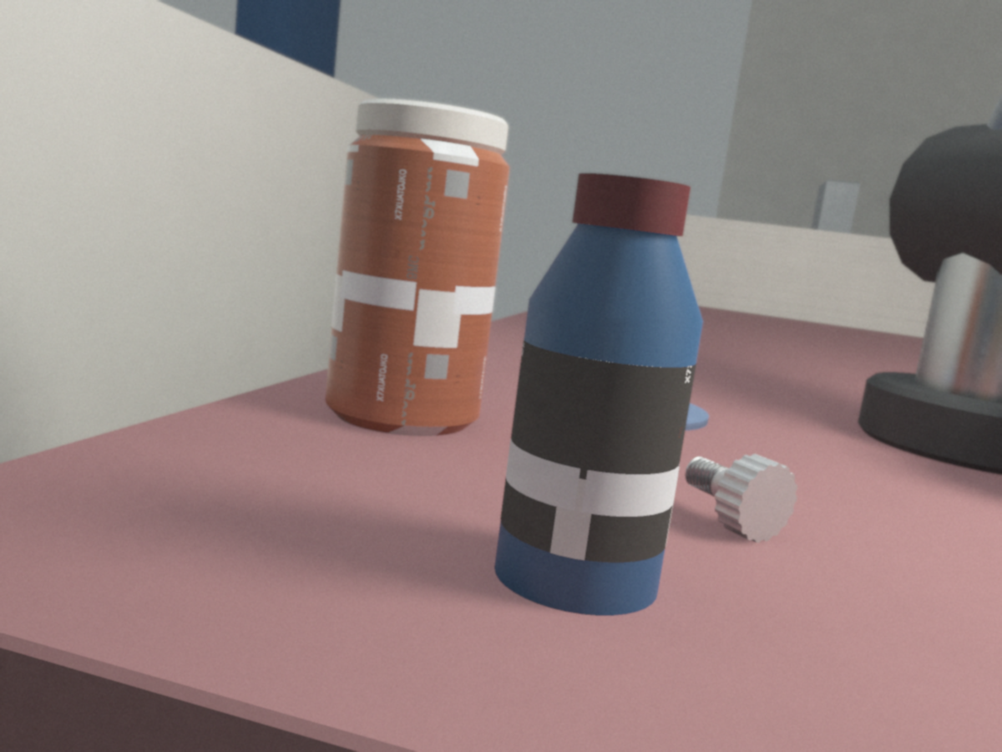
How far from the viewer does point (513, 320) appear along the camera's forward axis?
890 millimetres

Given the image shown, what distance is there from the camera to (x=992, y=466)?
44.6cm

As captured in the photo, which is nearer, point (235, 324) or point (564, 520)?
point (564, 520)

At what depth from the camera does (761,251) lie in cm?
144.5

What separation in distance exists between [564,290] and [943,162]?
14.60 inches

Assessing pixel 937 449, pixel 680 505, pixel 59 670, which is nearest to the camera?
pixel 59 670

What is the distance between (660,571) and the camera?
0.235 m

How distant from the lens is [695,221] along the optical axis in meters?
1.466

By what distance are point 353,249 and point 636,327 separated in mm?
192

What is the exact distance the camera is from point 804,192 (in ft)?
15.433

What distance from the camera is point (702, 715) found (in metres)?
0.181

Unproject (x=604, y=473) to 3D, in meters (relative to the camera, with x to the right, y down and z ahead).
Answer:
(0.026, 0.025, 0.215)

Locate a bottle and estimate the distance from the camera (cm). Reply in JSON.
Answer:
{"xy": [602, 404], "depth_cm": 21.3}

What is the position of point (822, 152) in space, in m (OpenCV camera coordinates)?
(1.743, -1.213, 4.590)

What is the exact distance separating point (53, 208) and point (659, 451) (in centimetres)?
56.8

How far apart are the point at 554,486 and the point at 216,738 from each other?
0.097 meters

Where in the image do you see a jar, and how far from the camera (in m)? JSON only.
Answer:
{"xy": [417, 266], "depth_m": 0.359}

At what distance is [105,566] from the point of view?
216mm

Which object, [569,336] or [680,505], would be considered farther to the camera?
[680,505]
